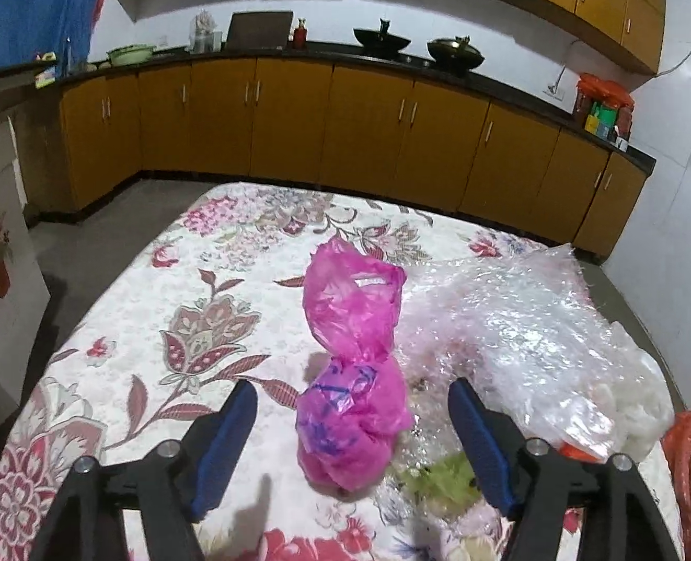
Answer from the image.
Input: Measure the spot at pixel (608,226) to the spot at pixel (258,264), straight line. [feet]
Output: About 7.0 ft apart.
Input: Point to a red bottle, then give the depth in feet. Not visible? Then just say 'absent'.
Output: (299,34), 5.0 ft
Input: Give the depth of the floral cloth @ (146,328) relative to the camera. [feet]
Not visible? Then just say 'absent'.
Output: Its depth is about 0.7 ft.
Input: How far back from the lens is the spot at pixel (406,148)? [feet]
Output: Roughly 4.8 ft.
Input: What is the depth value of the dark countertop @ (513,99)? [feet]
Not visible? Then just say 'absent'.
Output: The dark countertop @ (513,99) sits about 4.0 ft away.
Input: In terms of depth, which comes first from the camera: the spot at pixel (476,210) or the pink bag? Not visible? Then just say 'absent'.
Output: The pink bag is the nearer one.
